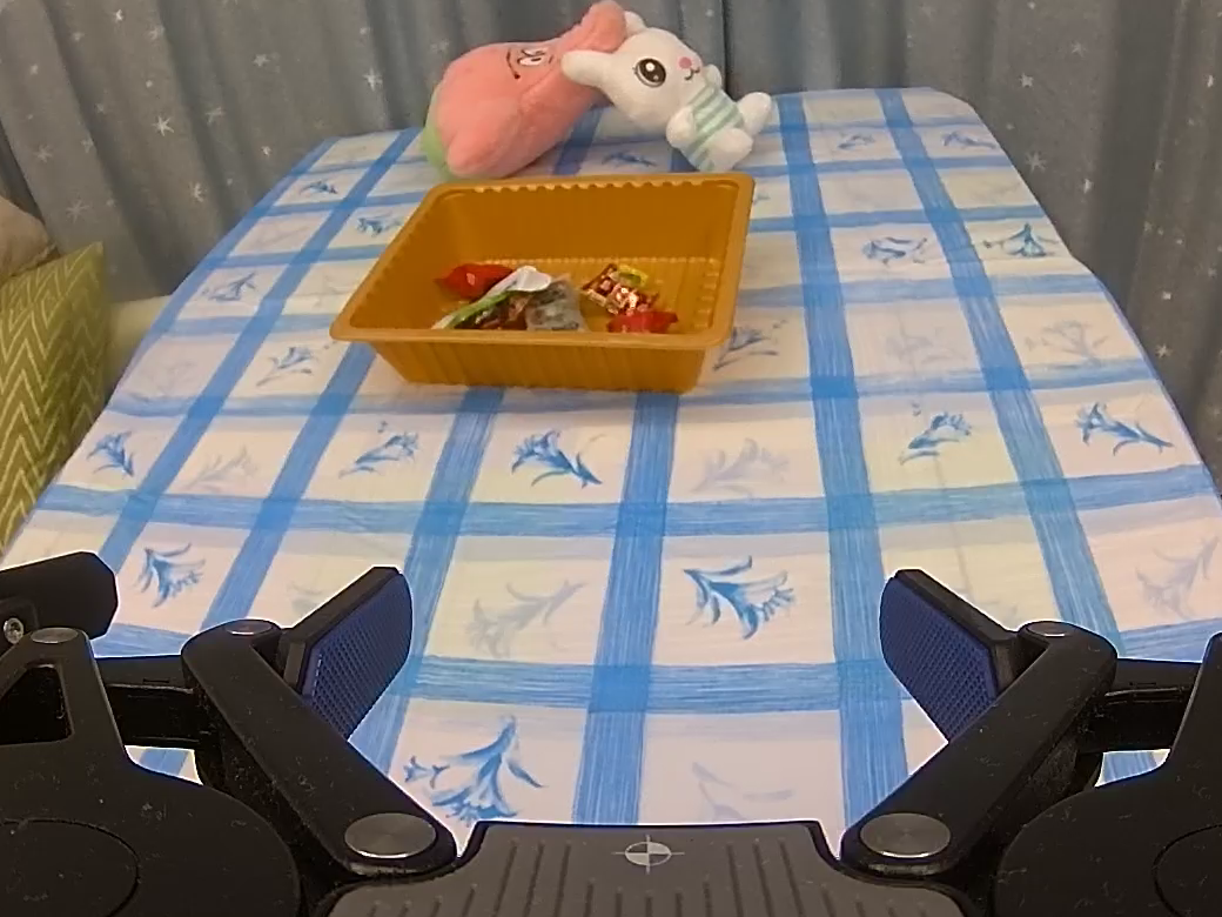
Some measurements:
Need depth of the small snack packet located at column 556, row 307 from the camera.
About 62.3 cm.
